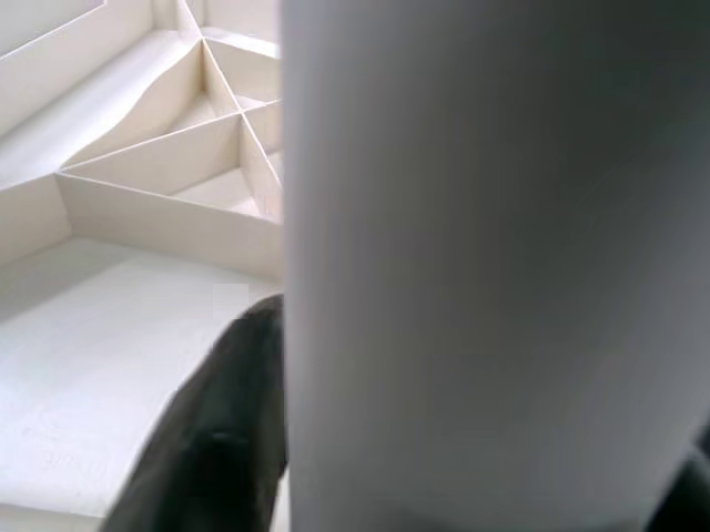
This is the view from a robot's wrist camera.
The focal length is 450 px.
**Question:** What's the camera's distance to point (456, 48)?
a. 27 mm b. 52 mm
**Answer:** b

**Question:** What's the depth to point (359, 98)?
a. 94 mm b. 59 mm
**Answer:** b

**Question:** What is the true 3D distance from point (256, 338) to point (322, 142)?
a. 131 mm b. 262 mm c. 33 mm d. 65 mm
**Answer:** c

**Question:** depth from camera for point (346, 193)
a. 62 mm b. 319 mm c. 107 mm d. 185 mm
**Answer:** a

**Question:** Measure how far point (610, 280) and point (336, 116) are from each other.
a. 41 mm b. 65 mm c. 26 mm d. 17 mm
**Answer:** a

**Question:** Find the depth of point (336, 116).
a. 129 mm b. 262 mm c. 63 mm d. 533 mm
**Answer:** c

